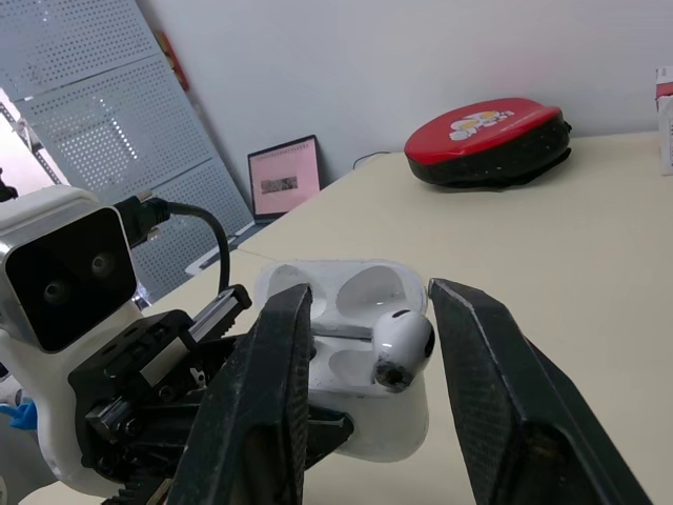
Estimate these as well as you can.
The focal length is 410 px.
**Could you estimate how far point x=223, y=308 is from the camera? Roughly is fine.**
about 19 cm

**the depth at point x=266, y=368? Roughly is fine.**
about 7 cm

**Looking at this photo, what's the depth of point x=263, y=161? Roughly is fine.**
about 122 cm

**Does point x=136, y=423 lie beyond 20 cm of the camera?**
no

